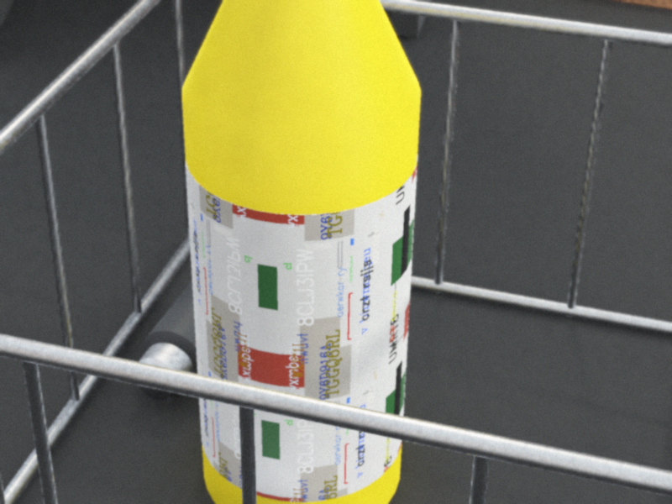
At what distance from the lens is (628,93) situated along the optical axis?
2.082 ft

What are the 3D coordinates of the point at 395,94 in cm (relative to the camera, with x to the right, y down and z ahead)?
(1.5, -3.9, 32.8)

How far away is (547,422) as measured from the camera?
17.19 inches

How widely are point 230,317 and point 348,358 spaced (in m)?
0.034

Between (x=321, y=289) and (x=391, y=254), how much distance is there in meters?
0.022

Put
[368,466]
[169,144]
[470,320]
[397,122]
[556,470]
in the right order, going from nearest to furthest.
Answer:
[556,470]
[397,122]
[368,466]
[470,320]
[169,144]

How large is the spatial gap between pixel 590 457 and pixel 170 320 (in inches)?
8.47

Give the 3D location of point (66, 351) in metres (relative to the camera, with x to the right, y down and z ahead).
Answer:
(-0.057, 0.021, 0.280)

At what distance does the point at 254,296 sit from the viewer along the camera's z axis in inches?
13.60

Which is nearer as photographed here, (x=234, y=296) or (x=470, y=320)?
(x=234, y=296)

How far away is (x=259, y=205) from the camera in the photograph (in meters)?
0.329

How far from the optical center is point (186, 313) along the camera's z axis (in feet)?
1.457

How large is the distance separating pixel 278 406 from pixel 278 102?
8.3cm

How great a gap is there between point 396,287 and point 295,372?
3.6cm

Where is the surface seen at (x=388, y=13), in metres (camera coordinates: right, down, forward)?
(0.028, -0.128, 0.710)

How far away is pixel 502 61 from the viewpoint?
66.2 cm

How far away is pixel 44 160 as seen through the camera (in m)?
0.384

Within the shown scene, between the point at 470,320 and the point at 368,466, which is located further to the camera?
the point at 470,320

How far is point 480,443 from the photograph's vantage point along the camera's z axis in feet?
0.848

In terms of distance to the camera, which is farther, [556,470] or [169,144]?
[169,144]

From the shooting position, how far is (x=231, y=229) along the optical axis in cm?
33.8

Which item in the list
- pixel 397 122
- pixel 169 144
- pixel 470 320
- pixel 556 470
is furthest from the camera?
pixel 169 144

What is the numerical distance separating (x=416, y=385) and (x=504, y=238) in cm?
10.0
